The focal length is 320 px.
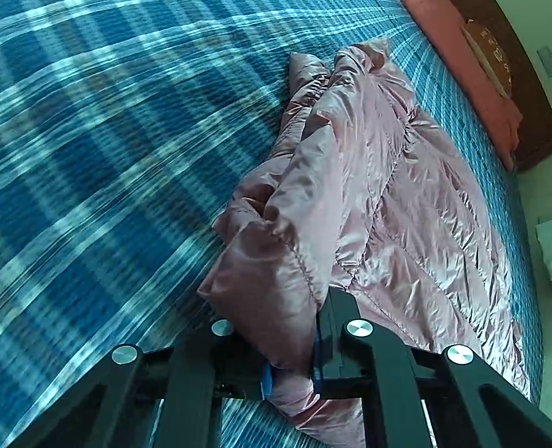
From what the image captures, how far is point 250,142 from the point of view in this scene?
0.579ft

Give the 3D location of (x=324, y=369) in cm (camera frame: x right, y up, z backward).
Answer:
(1.1, -3.4, -7.0)

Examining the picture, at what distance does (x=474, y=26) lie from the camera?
37.98 inches

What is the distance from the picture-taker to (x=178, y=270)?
127 mm

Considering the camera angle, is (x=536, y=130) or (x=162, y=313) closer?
(x=162, y=313)

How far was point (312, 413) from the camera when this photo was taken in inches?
4.97

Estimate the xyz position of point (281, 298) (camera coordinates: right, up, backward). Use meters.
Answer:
(0.001, -0.019, -0.081)

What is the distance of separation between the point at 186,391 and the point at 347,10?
51.9cm

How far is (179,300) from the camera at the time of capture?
12.4 cm

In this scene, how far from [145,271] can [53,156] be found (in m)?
0.058

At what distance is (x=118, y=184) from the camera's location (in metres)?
0.119

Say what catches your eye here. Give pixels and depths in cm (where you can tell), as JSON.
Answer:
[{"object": "dark wooden headboard", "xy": [498, 22], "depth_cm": 106.9}, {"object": "blue plaid bedspread", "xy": [58, 84], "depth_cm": 10.7}, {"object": "shiny pink puffer jacket", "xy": [388, 194]}, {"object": "orange pillow", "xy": [451, 43], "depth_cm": 95.5}]

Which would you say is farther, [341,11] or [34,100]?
[341,11]

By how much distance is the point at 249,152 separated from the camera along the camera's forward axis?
0.569 feet

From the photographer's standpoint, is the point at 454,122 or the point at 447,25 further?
the point at 447,25

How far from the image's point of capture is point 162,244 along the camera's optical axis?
0.126m

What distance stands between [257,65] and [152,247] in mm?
147

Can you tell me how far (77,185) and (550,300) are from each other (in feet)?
4.303
